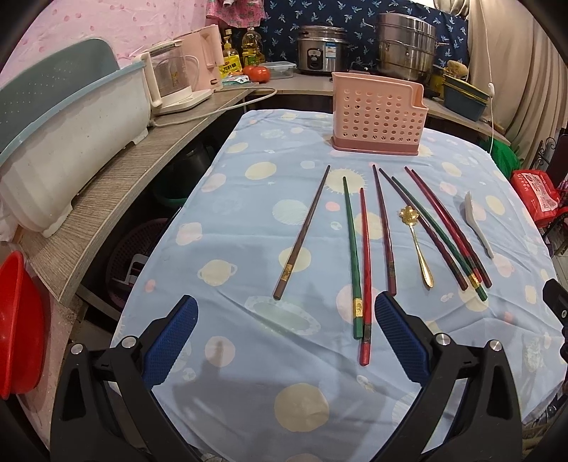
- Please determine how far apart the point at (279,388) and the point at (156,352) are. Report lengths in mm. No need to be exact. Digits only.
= 131
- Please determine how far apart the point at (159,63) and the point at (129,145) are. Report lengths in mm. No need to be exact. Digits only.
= 261
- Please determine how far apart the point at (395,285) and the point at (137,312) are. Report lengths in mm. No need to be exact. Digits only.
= 292
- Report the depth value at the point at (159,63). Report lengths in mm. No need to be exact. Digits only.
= 386
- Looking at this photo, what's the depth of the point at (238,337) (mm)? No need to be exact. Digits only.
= 183
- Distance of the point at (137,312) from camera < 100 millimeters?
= no
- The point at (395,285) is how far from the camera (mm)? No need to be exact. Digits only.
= 200
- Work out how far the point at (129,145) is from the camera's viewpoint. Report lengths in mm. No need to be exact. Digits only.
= 373
